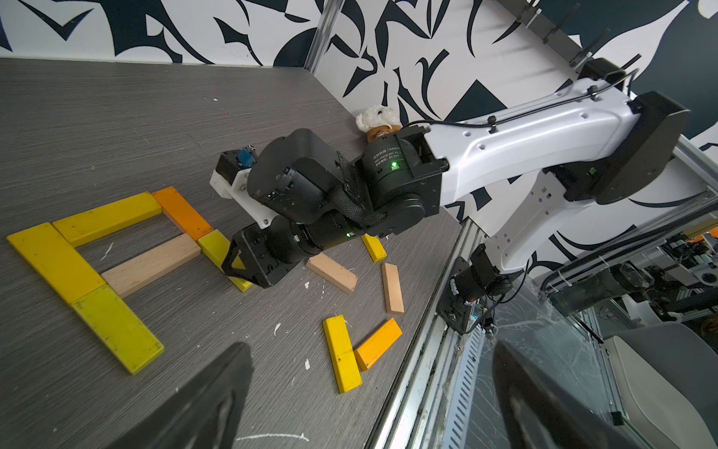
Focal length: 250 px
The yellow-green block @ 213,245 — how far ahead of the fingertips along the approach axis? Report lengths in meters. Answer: 0.224 meters along the approach axis.
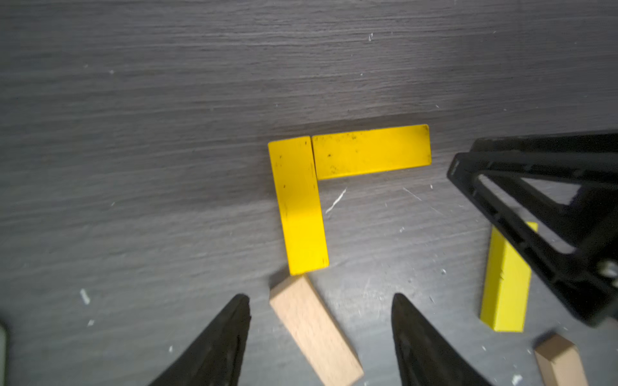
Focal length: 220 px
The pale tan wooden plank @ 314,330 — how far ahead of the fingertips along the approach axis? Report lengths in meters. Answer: 0.032 meters along the approach axis.
